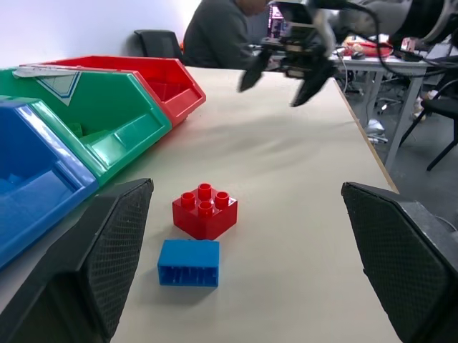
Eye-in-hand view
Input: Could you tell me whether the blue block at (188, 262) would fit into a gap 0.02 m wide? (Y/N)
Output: N
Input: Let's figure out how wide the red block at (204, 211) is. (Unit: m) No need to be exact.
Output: 0.04 m
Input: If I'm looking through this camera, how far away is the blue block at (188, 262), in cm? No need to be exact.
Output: 15 cm
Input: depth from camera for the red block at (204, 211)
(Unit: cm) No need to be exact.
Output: 18 cm
